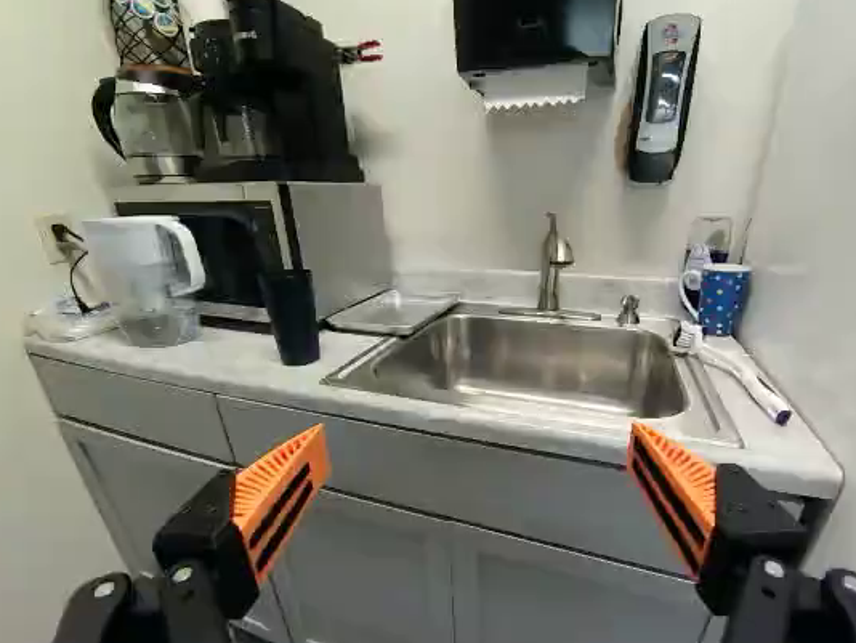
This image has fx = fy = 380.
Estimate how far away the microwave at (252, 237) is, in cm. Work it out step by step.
Actual size ≈ 30.5 cm
Edge pixels: (251, 181), (254, 324)
Apparent size = √((254 - 251)² + (324 - 181)²) = 143 px
Distance from the camera = focal length · actual size / apparent size = 380 · 30.5 / 143 = 81.0 cm
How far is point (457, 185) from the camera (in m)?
1.05
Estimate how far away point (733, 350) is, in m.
0.74
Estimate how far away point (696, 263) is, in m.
0.86
